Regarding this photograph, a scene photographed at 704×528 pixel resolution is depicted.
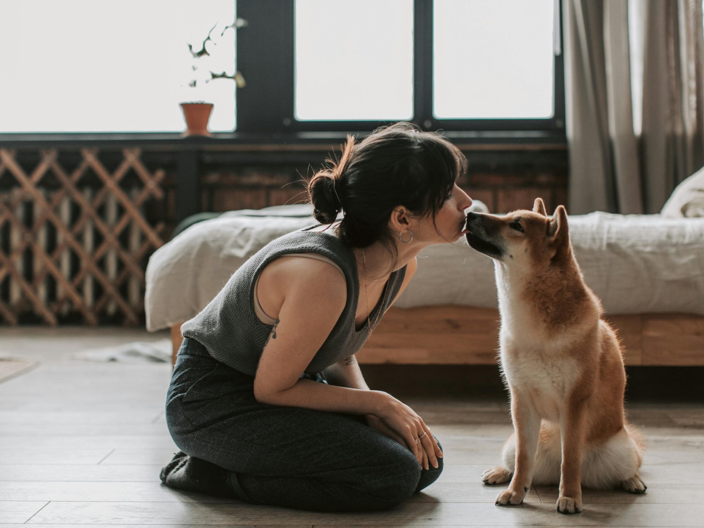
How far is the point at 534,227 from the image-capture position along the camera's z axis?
1.16 metres

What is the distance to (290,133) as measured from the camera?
3676 millimetres

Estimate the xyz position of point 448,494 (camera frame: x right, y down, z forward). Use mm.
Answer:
(173, 412, 1245)

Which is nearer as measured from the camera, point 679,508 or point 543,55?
point 679,508

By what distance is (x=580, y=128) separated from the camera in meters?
3.32

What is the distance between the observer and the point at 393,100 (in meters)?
3.69

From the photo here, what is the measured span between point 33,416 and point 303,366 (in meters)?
1.01

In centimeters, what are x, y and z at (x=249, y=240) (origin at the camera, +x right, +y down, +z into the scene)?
(-29, -6, 194)

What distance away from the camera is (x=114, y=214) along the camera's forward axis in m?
3.47

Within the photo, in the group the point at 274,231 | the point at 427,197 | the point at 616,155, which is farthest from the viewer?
the point at 616,155

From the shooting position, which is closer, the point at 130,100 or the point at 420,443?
the point at 420,443

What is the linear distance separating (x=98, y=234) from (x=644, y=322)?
2712 mm

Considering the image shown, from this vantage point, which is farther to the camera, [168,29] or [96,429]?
[168,29]

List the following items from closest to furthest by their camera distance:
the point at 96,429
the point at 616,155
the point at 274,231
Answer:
1. the point at 96,429
2. the point at 274,231
3. the point at 616,155

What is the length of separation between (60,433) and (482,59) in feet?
9.30

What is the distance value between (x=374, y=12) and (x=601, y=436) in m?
2.95

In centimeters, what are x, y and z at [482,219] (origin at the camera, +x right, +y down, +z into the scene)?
(22, -7, 116)

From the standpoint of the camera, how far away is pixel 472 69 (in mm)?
3650

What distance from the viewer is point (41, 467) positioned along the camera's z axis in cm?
139

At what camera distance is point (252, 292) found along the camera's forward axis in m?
1.15

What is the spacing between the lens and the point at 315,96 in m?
3.70

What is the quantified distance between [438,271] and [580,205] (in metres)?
1.73

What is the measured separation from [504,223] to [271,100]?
2670 mm
